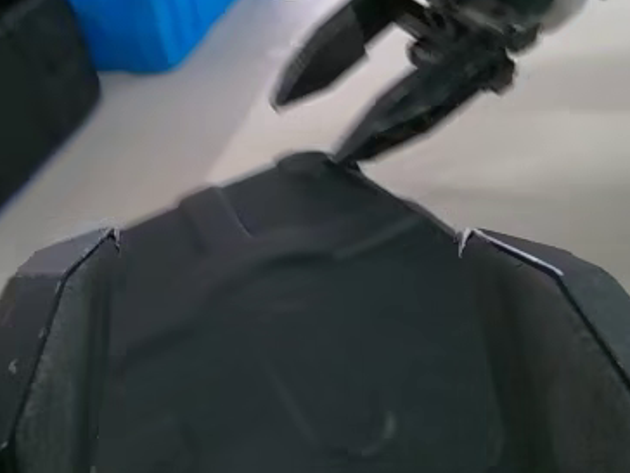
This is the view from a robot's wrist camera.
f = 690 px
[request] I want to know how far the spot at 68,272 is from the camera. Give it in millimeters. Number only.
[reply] 76
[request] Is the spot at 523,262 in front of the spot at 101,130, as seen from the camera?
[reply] Yes.
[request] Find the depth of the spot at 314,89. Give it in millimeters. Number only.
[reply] 326
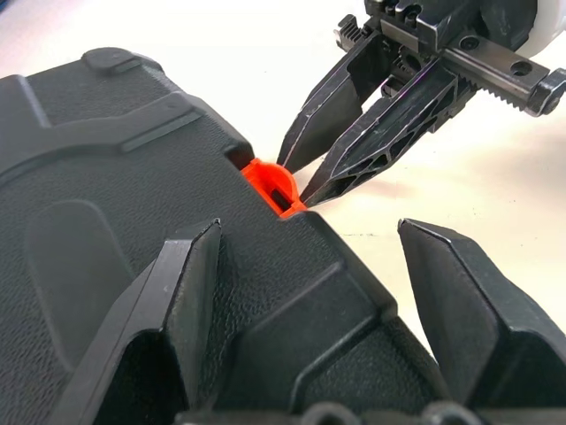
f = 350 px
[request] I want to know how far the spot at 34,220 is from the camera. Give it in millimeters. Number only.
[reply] 113
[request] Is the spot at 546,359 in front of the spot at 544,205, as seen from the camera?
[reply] Yes.
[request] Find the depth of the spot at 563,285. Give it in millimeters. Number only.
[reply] 155
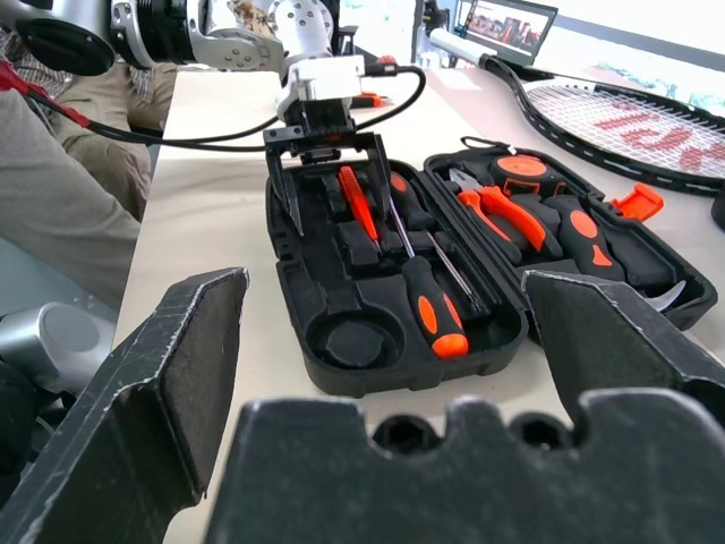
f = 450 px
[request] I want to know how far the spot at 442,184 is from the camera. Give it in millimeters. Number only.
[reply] 387
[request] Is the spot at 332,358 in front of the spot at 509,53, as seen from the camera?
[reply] Yes.
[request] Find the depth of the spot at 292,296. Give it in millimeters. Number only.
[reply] 281
